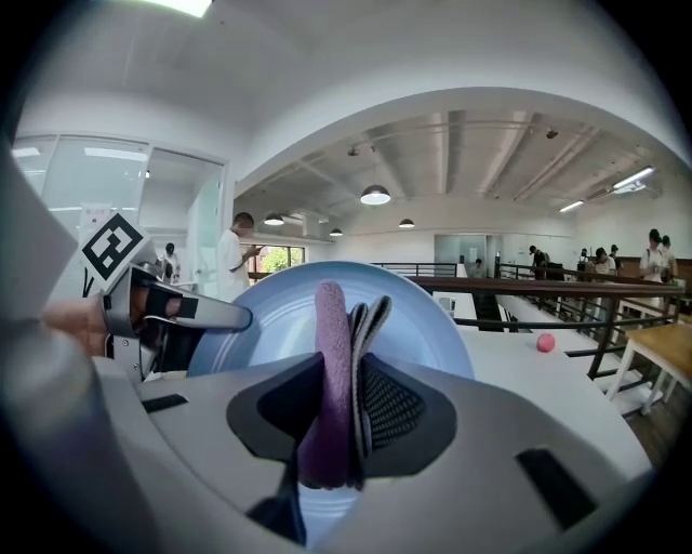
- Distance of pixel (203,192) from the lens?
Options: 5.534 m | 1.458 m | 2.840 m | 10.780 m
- 1.458 m
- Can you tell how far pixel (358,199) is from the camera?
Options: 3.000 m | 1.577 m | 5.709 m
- 5.709 m
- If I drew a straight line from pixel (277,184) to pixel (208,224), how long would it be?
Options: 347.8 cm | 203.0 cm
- 347.8 cm
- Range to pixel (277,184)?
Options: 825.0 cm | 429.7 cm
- 429.7 cm
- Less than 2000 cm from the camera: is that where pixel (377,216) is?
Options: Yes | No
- Yes
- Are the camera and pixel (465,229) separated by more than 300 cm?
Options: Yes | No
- Yes
